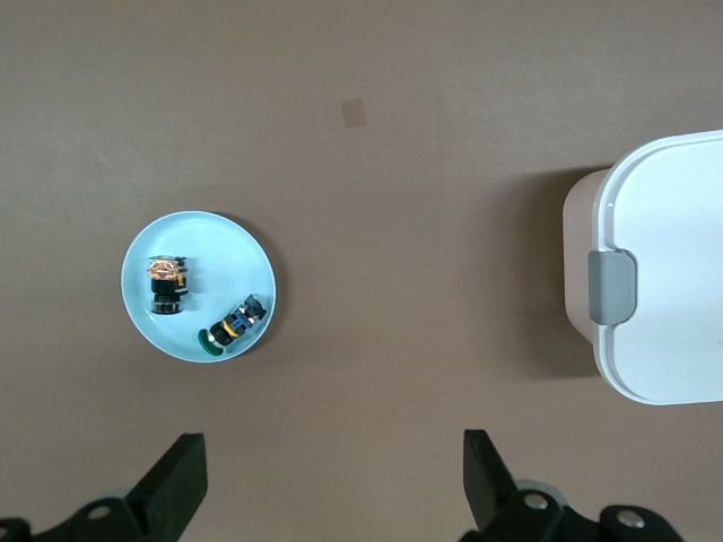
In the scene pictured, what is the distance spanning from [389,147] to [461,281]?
0.590 feet

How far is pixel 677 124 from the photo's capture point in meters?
0.489

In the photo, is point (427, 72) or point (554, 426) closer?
point (427, 72)

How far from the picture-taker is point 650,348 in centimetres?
38.0

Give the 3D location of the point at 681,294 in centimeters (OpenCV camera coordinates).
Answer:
(27.0, 1.6, 37.0)

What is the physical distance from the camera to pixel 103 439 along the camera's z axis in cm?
57.8

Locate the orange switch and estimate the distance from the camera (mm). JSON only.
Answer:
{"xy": [167, 283], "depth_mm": 503}

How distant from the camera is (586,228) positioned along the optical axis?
0.404 meters

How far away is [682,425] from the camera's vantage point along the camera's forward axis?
55.8 cm

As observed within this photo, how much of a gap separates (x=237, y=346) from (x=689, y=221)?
0.476 metres

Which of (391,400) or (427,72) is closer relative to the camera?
(427,72)

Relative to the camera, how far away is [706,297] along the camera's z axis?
369mm

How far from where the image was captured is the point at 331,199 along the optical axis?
1.681 feet

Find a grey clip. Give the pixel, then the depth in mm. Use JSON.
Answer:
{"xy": [616, 288], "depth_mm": 371}

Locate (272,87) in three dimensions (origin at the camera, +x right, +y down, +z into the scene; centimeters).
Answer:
(-10.3, -21.1, 48.9)

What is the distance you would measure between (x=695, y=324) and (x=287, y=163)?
1.419ft

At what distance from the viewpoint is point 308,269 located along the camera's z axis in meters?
0.529

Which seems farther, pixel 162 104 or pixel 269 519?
pixel 269 519

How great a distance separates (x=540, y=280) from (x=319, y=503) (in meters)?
0.413
